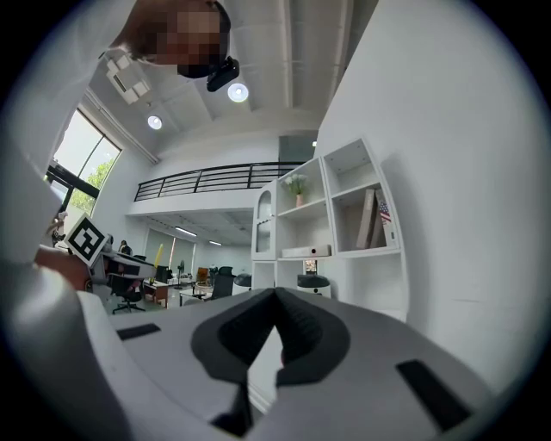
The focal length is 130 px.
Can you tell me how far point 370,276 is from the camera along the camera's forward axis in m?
0.863

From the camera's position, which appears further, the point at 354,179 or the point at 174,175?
the point at 174,175

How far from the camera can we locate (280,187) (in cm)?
104.2

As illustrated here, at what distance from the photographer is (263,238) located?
1018 millimetres

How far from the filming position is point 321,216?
0.931 meters

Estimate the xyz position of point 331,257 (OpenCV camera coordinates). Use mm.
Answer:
(265, 172, 596)

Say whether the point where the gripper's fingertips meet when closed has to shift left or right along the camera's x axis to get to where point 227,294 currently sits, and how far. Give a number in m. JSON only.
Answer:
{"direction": "left", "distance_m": 0.774}

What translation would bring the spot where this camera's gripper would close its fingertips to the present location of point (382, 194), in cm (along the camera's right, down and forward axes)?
(47.6, -17.6, 36.9)

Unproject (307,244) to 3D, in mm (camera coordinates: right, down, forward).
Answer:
(242, 174, 989)

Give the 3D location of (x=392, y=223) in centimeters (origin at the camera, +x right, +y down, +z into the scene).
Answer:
(47.1, 0.7, 42.8)

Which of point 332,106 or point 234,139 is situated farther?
point 234,139

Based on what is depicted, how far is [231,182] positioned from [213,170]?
71.2cm

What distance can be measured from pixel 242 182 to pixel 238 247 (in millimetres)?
4275

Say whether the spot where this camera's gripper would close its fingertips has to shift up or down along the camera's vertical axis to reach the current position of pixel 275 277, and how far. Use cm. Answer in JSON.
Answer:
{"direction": "down", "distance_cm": 31.7}

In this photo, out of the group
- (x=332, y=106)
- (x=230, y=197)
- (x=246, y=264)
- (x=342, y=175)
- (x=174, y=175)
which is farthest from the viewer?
(x=246, y=264)

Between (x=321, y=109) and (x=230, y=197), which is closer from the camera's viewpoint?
(x=230, y=197)

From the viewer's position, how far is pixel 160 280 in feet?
14.077

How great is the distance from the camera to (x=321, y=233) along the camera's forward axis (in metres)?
0.920

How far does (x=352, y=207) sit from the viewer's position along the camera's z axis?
2.458ft

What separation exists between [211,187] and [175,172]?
5.740 feet

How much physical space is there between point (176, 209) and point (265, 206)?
2.865 meters

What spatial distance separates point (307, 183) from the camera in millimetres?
931

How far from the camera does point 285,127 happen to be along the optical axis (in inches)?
135.40

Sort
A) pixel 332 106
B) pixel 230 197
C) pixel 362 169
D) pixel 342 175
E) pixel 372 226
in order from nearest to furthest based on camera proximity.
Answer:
pixel 372 226
pixel 362 169
pixel 342 175
pixel 332 106
pixel 230 197

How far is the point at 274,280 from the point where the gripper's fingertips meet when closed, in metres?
1.121

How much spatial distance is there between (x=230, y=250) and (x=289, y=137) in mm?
5707

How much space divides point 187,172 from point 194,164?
1.305 ft
